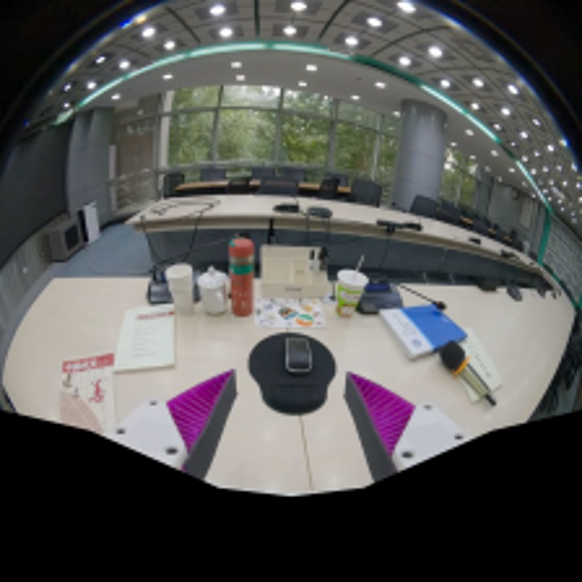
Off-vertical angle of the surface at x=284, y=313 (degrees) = 90
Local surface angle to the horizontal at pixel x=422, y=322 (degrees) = 2
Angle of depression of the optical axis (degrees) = 33
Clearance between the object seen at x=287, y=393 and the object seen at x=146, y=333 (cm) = 18.7
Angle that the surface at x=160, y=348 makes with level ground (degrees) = 1
